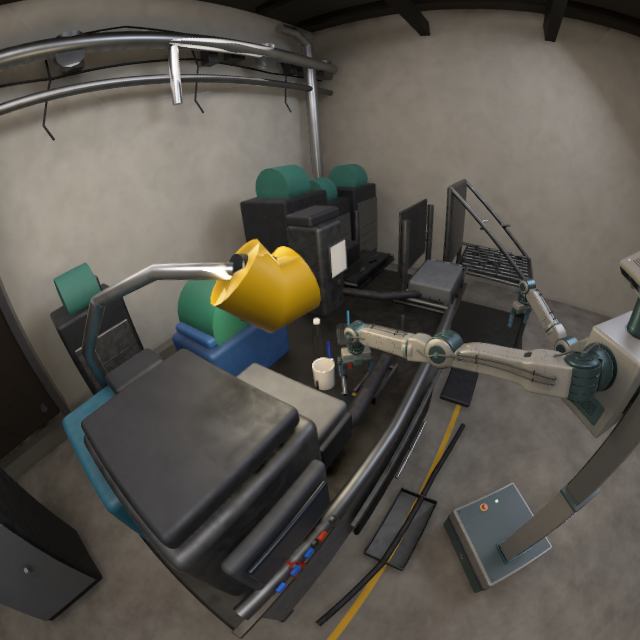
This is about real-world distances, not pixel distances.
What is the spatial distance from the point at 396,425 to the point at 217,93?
12.059 feet

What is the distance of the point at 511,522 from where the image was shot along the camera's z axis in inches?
45.38

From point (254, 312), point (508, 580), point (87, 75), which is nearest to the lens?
point (254, 312)

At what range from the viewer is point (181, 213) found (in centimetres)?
285.8

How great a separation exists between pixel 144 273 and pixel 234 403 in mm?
441

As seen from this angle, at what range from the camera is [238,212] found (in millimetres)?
3512

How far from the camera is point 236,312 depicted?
78.1 centimetres

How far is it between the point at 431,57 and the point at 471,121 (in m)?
1.073

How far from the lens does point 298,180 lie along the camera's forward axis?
2.723 meters

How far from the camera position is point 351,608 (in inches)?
42.47

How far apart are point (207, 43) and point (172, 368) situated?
3.100 meters

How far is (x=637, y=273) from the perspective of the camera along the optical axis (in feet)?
1.431

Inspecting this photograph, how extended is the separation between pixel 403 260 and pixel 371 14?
13.162 ft

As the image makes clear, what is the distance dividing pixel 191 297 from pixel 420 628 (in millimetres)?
2054

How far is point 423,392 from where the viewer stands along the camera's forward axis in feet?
6.474

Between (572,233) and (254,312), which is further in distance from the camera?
(572,233)

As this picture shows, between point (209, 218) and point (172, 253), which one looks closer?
point (172, 253)

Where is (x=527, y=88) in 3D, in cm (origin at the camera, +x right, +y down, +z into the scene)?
(259.3, -289.3, 236.5)

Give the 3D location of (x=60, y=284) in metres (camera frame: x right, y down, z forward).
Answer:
(-1.720, -0.235, 1.487)

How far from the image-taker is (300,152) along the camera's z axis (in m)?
4.107

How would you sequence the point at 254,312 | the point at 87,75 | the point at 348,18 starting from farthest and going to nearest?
the point at 348,18
the point at 87,75
the point at 254,312

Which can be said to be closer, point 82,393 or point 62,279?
point 62,279

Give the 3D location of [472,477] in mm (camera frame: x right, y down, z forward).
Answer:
(1034, 1068, 1688)
